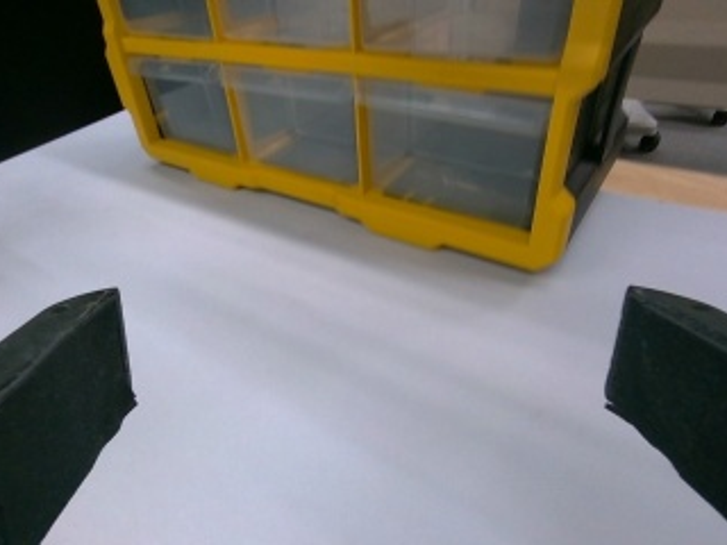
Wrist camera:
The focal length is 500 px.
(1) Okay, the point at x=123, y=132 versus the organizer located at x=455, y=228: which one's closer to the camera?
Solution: organizer located at x=455, y=228
